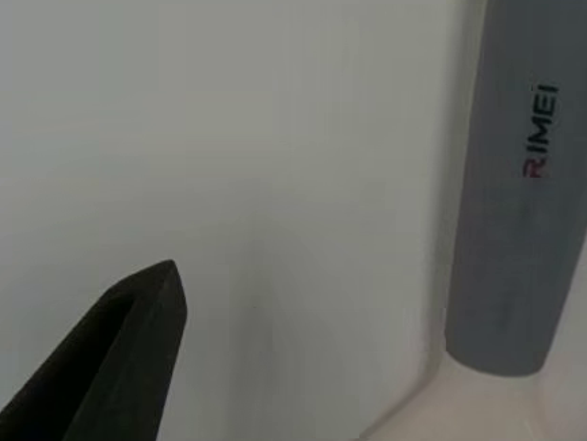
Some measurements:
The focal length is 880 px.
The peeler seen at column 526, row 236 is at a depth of 128 mm.
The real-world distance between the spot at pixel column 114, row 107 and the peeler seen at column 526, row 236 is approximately 72 mm.
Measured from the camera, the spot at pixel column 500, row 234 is 129 mm away.
